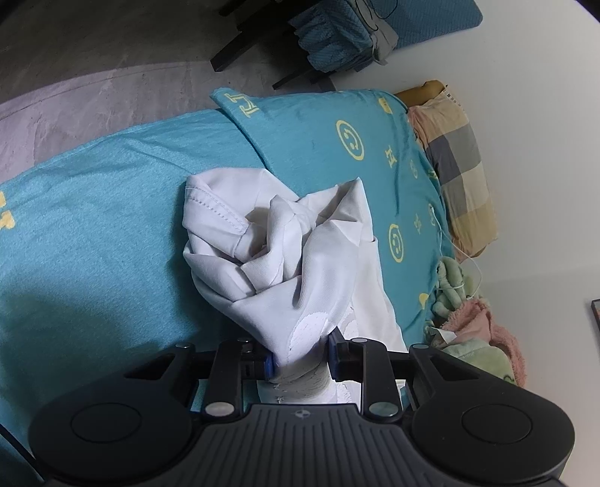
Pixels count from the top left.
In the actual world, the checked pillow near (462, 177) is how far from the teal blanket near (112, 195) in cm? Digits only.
111.6
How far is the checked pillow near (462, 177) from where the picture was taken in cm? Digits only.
92.6
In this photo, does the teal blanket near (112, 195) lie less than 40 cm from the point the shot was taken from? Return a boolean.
True
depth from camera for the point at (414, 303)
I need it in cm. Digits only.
54.4
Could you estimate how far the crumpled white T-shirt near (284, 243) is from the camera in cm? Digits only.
13.3
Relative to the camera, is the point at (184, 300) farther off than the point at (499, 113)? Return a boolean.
False
